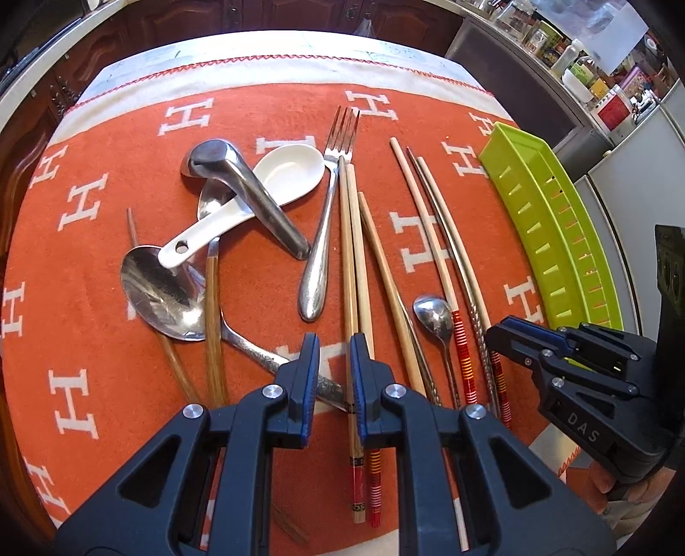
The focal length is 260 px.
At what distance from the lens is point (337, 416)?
0.409ft

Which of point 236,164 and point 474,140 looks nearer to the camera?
point 236,164

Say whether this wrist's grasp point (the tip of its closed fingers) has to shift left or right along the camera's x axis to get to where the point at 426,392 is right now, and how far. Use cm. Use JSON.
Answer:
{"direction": "right", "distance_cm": 5.3}

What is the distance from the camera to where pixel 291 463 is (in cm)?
11.0

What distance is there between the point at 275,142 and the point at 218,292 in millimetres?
120

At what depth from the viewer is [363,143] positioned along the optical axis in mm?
195

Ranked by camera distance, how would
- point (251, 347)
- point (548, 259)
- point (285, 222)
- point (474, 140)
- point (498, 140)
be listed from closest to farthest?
point (251, 347) → point (285, 222) → point (548, 259) → point (498, 140) → point (474, 140)

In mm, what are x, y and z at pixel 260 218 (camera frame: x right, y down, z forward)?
(-42, -29, 143)

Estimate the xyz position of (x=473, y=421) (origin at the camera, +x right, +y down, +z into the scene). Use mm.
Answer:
(39, 44, 58)

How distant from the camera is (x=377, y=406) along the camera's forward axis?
0.07 m

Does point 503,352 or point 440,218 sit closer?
point 503,352

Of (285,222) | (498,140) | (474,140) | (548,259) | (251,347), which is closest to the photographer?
(251,347)

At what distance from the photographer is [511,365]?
156 mm

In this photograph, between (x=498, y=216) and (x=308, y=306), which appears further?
(x=498, y=216)

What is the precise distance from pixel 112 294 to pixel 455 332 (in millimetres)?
216

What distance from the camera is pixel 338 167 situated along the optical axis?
0.18 metres

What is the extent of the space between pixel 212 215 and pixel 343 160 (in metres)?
0.10

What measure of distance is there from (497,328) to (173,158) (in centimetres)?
25.3

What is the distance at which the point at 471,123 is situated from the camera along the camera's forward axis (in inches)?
10.14

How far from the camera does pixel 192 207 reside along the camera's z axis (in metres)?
0.15

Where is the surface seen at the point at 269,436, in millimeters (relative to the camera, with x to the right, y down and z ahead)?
(-19, 50, 65)

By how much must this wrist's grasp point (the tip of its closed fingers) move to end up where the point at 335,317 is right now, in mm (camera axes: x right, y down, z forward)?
(0, -8, 13)

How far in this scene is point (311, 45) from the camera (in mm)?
262

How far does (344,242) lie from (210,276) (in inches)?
3.05

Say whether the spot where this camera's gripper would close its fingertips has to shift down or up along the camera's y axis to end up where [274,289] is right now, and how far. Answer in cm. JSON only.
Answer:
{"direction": "up", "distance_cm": 2.3}

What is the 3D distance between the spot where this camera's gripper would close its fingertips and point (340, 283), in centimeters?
3.3

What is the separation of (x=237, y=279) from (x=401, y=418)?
110mm
